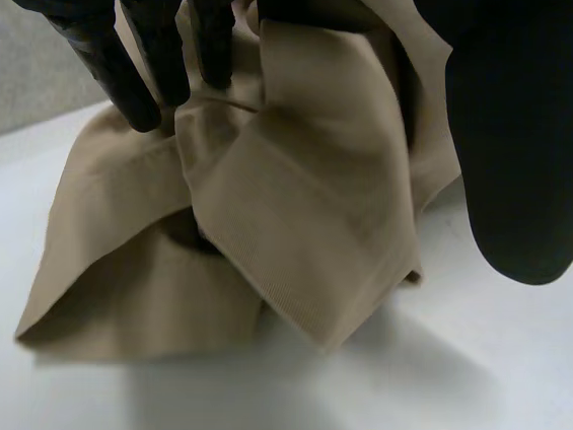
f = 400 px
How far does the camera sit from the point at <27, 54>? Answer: approximately 53.3cm
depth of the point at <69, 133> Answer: approximately 54.0cm
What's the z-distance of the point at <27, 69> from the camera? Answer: approximately 53.9cm
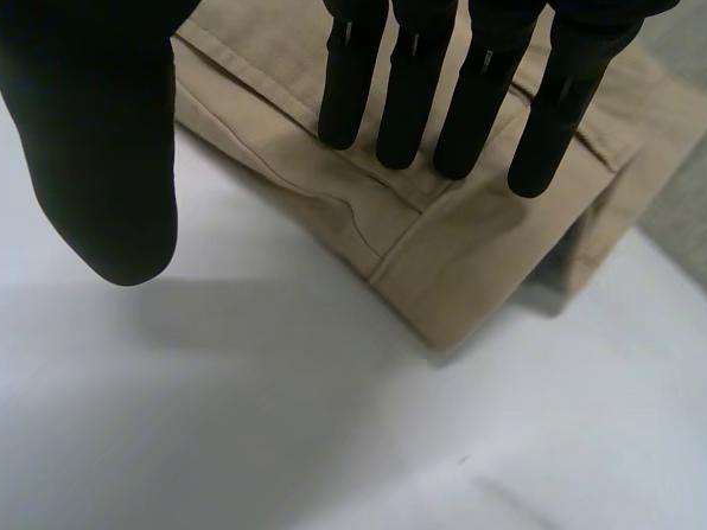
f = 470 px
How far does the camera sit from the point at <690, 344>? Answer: approximately 45.3cm
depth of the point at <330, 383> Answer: approximately 30.4cm
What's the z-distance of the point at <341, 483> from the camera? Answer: approximately 27.1cm
